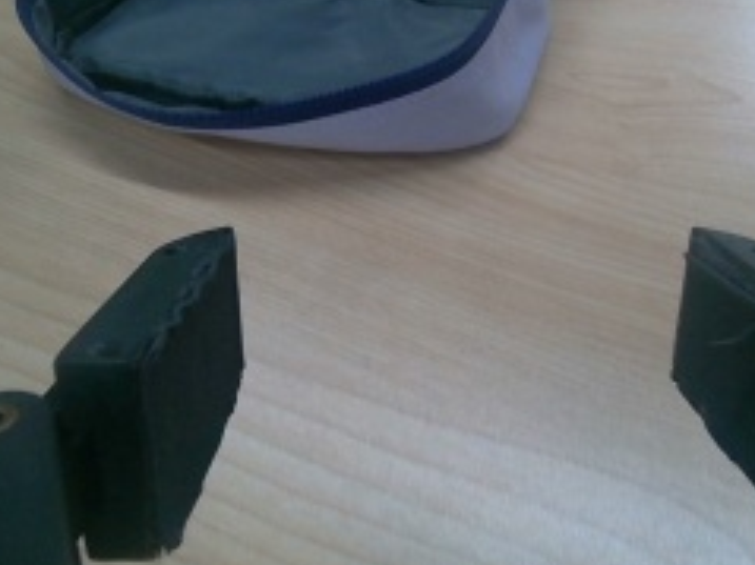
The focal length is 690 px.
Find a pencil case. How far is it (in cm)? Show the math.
Location: (314, 11)
Opposite edges: (17, 3), (544, 3)
Apparent span = 544 − 17 = 527 px
Actual span ≈ 21.6 cm
Depth = focal length × actual span / apparent span = 690 × 21.6 / 527 = 28.3 cm
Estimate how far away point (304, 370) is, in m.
0.204
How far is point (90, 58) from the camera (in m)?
0.300
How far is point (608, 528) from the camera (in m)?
0.164
